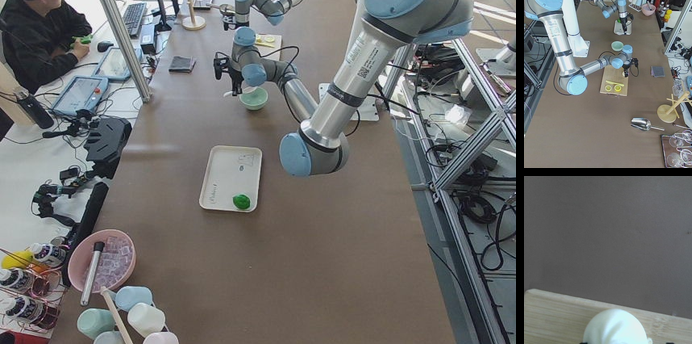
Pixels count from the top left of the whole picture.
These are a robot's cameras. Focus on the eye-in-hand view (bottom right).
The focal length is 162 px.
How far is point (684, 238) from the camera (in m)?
0.187
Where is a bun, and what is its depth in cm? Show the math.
Position in the image: (615, 327)
Edges: (586, 326), (642, 326)
Size in pixels = 642 - 586 = 56 px
Physical size ~ 5.2 cm
Depth = focal length * physical size / size in pixels = 162 * 5.2 / 56 = 15.0 cm
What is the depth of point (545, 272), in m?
0.190
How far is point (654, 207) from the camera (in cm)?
19.0
